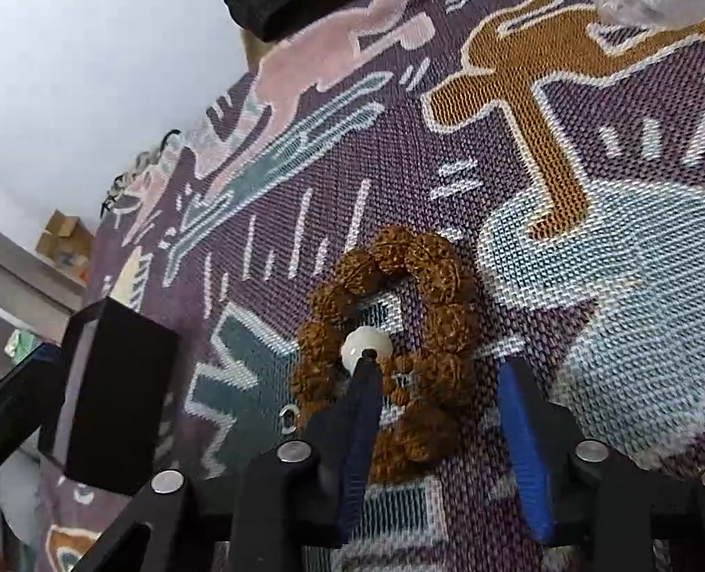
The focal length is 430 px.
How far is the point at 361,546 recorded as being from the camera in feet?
0.442

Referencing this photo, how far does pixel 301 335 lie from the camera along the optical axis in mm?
178

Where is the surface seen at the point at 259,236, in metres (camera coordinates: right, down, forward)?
(-0.060, -0.031, 0.270)

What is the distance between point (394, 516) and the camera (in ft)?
0.438

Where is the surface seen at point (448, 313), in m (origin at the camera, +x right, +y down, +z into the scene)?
(0.032, 0.009, 0.141)

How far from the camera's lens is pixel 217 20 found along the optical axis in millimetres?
1404

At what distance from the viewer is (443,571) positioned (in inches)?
4.45

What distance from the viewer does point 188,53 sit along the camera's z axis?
1.509 meters

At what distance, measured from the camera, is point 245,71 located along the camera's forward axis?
1.601 m

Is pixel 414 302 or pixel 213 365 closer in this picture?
pixel 414 302

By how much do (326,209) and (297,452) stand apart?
174 millimetres

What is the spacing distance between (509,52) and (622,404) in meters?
0.201

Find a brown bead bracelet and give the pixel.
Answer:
(390, 319)

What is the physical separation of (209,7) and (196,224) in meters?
1.500

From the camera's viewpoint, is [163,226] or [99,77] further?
[99,77]

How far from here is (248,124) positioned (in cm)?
39.0

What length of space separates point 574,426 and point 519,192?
109mm

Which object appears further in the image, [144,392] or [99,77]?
[99,77]
